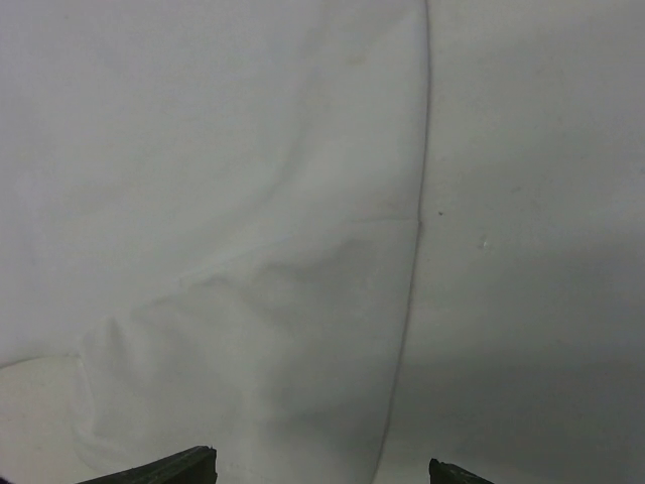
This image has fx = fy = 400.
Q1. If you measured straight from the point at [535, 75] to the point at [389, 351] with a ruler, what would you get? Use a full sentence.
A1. Measured point to point, the point at [535, 75] and the point at [389, 351] are 112 mm apart.

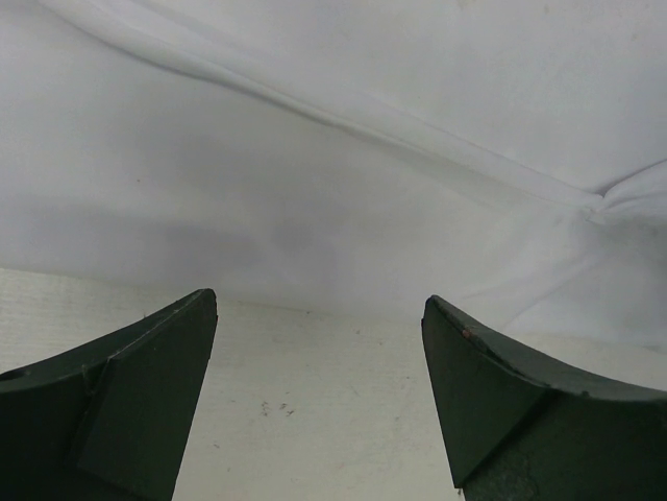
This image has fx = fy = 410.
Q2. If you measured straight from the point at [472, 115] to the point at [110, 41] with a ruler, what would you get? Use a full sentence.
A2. Measured point to point, the point at [472, 115] and the point at [110, 41] are 180 mm apart.

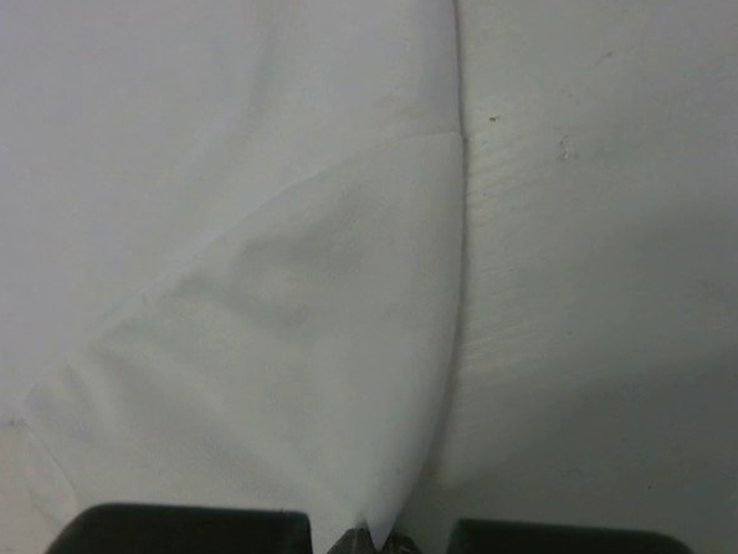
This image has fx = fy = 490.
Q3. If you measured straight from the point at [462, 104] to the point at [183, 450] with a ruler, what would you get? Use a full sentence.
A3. Measured point to point, the point at [462, 104] and the point at [183, 450] are 138 mm apart.

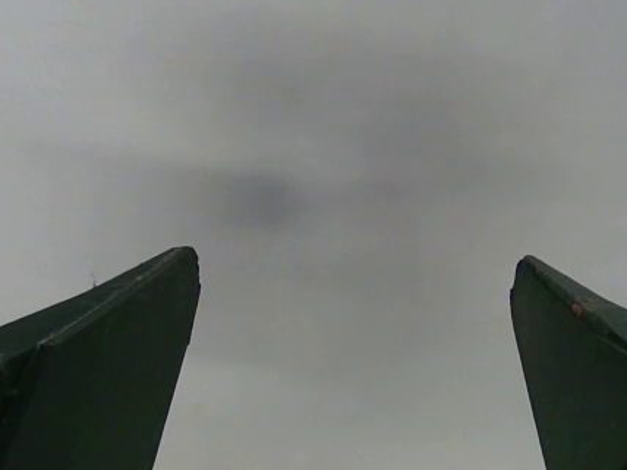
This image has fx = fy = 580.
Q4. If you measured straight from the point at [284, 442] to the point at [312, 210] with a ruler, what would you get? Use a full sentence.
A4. Measured point to point, the point at [284, 442] and the point at [312, 210] are 106 mm apart.

